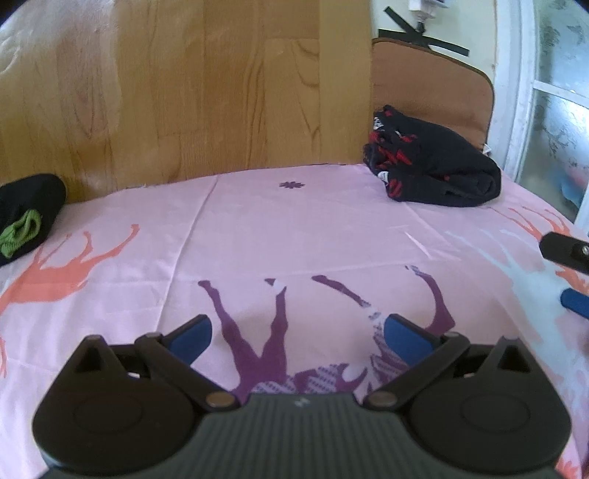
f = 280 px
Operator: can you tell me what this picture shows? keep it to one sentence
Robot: a robot gripper is held over a bed with a pink patterned sheet, with a wooden headboard behind it and dark bundles of fabric lying on top.
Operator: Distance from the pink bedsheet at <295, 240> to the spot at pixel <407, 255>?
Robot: ~9.9 centimetres
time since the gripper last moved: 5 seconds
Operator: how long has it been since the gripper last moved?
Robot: 5 seconds
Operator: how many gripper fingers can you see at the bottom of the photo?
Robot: there are two gripper fingers.
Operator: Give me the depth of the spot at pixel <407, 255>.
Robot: ~22.2 centimetres
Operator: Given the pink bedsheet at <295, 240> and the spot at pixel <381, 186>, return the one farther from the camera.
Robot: The spot at pixel <381, 186>
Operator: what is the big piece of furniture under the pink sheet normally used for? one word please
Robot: sleeping
